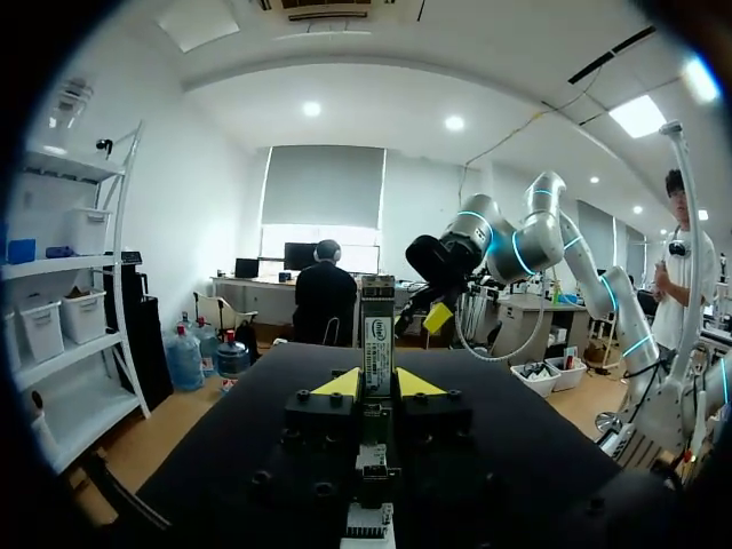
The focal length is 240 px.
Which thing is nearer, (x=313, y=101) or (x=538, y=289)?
(x=313, y=101)

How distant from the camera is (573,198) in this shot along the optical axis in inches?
124.88

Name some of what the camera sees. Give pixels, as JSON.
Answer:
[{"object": "optical module", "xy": [378, 335]}]

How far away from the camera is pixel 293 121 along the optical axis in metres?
2.243

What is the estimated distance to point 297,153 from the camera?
115.47 inches

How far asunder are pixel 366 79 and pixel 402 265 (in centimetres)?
224.3

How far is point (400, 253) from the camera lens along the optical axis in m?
3.110

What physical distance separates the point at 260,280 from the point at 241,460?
97.47 inches

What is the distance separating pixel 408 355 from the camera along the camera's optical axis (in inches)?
27.69

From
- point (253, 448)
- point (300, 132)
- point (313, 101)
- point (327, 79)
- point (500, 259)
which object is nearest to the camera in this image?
point (253, 448)

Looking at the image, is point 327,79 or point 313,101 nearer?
point 327,79

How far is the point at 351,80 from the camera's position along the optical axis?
1.553m

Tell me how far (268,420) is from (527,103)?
2.603 m

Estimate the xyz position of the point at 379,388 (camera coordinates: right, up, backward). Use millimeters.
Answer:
(1, -51, -105)

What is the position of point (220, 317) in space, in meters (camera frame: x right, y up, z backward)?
(-1.338, -0.321, -1.716)

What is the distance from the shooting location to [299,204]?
3.004 metres

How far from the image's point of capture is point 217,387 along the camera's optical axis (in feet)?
4.615

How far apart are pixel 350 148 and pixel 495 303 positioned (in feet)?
8.752
